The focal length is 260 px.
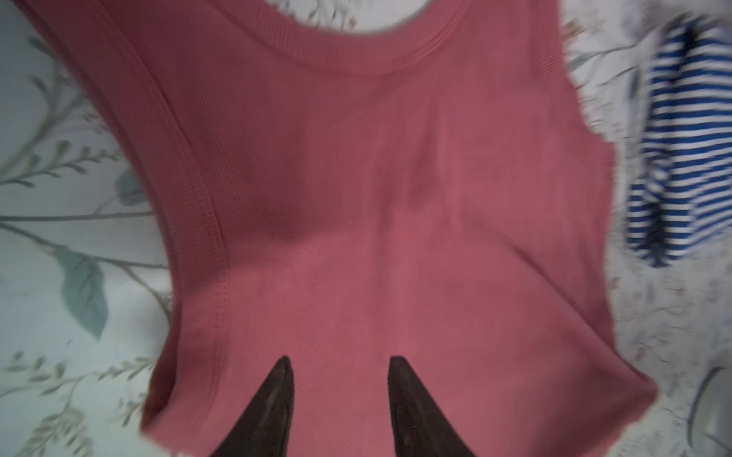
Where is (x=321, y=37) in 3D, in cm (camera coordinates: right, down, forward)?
(-1.2, -8.7, 12.6)

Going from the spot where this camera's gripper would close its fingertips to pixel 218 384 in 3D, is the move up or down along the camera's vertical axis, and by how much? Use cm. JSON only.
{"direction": "down", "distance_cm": 2.1}

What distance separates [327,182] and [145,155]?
0.078 metres

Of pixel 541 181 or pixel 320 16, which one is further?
pixel 541 181

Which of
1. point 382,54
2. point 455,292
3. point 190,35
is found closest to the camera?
point 190,35

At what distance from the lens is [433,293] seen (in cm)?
15.2

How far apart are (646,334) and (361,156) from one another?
0.357 m

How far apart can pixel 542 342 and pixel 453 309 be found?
0.289ft

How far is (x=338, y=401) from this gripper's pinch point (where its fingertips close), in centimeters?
6.5

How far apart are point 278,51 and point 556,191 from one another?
0.628 feet

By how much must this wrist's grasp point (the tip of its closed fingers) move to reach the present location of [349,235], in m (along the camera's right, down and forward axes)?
(0.002, -0.046, 0.040)

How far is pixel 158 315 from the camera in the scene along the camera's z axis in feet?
0.390

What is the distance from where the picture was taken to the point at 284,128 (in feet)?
0.397

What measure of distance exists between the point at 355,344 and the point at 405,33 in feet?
0.538

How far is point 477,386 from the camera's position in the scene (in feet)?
0.570

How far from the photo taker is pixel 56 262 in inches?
4.13

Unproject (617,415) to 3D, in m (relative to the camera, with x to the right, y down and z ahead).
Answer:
(0.226, 0.147, 0.214)

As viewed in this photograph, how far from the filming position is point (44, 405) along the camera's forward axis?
0.357ft

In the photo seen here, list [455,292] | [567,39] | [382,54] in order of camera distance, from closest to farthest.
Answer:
[382,54] < [455,292] < [567,39]

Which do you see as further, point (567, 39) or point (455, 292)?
point (567, 39)

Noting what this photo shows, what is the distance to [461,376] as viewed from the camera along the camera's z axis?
16.7cm

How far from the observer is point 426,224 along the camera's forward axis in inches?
5.79

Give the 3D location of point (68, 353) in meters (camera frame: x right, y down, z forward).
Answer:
(-0.120, 0.051, 0.109)

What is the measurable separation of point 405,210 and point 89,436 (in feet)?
0.591

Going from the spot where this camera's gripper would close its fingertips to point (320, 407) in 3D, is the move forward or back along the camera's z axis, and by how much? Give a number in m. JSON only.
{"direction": "forward", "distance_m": 0.048}

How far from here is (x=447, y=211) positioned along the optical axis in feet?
0.494
